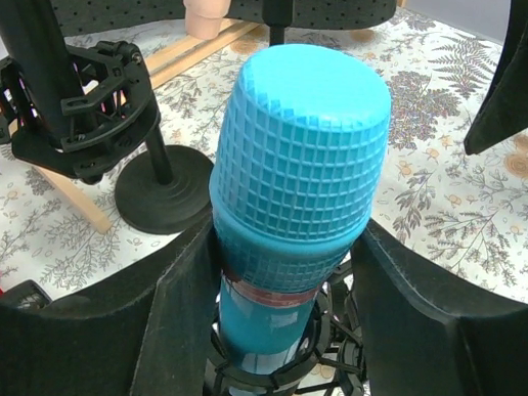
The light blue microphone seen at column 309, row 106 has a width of 3.9 centimetres.
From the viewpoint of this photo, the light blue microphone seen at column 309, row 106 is 8.5 centimetres away.
